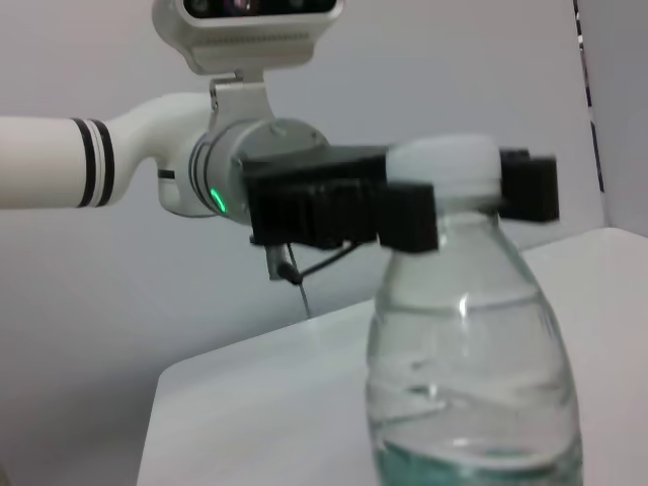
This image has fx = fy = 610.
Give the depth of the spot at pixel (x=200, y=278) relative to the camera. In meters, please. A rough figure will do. ~0.75 m
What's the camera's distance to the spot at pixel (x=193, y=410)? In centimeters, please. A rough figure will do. ~61 cm
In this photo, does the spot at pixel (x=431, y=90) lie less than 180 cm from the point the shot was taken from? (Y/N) Y
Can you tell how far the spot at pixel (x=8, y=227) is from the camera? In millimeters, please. ~697 mm
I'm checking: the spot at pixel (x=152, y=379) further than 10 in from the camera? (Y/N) Y
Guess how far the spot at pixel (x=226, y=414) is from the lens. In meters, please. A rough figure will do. ~0.59 m
